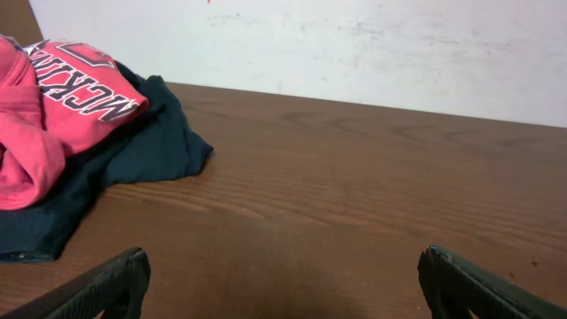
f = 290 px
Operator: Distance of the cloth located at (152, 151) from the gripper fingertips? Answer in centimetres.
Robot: About 31 centimetres.
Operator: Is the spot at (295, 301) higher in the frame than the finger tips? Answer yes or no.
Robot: No.
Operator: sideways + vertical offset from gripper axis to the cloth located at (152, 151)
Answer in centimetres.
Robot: It's 16 centimetres to the left and 7 centimetres down.
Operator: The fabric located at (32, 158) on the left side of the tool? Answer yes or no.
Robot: Yes.
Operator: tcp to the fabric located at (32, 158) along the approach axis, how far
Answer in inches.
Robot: Around 6 inches to go.
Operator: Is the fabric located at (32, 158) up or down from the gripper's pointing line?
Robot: You'd move down.
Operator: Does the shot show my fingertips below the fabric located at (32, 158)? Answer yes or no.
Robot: Yes.
